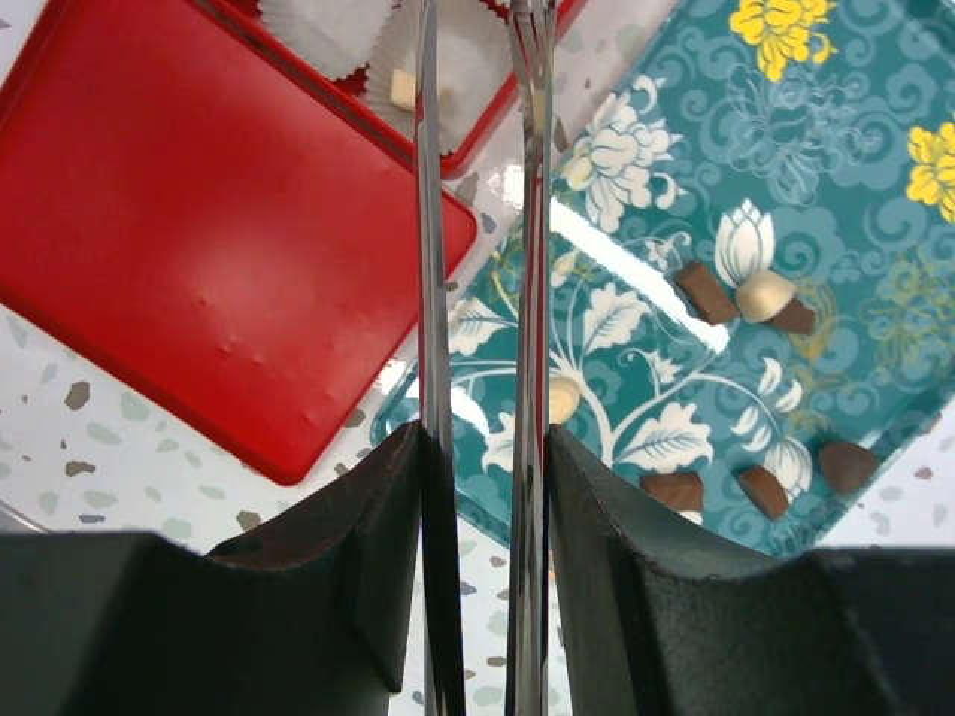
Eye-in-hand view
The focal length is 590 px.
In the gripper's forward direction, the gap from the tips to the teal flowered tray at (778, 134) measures 222mm.
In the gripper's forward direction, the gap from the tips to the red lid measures 190mm.
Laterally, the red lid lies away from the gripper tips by 160mm to the left.
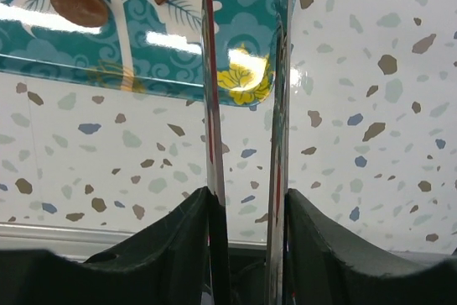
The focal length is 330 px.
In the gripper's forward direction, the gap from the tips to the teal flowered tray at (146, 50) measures 152mm.
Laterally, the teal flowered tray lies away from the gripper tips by 83mm to the left.
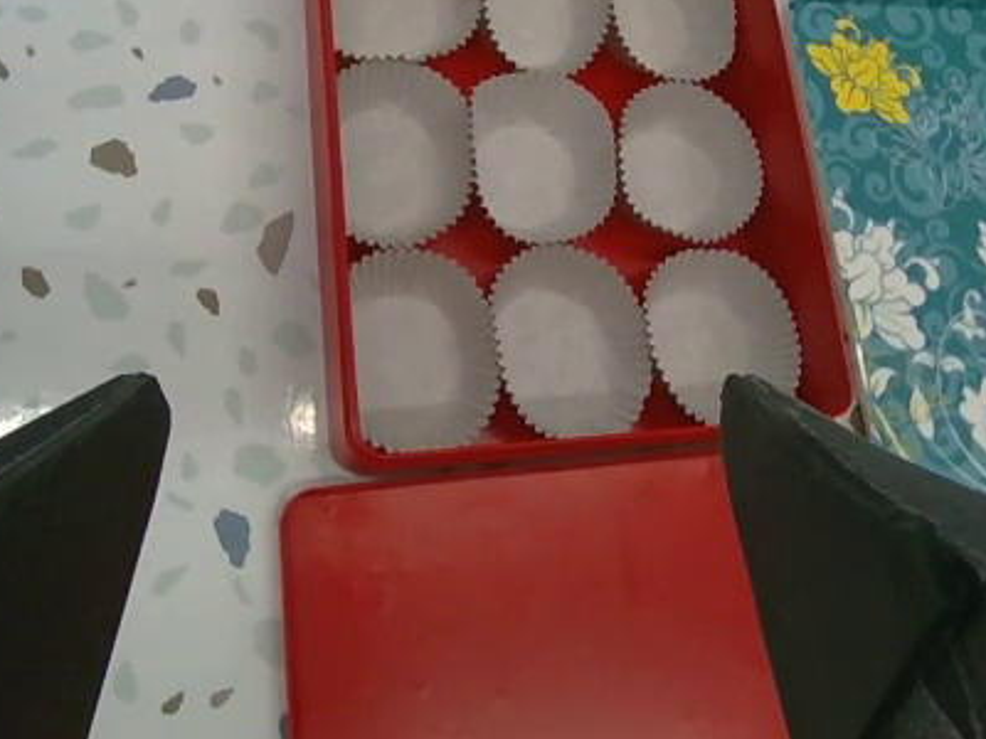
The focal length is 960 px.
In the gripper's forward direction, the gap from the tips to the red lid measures 50mm.
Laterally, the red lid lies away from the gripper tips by 23mm to the right.
